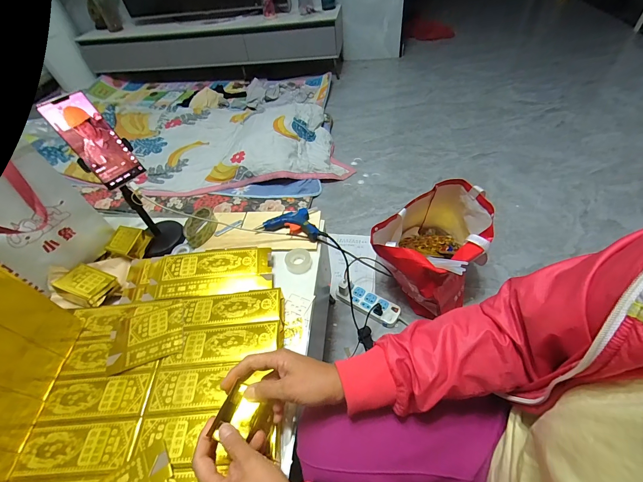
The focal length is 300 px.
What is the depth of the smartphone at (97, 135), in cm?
50.6
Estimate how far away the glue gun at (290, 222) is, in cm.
69.0
